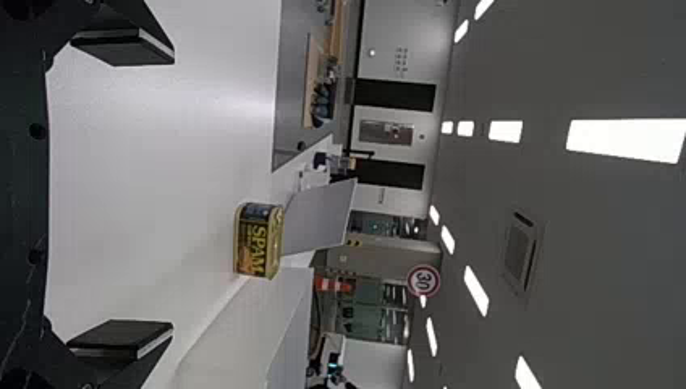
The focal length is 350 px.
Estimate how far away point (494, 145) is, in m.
5.343
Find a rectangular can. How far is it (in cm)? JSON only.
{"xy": [258, 234], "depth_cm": 44.8}
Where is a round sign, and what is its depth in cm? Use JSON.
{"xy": [424, 276], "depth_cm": 487.6}
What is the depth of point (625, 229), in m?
2.485
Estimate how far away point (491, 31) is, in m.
6.138
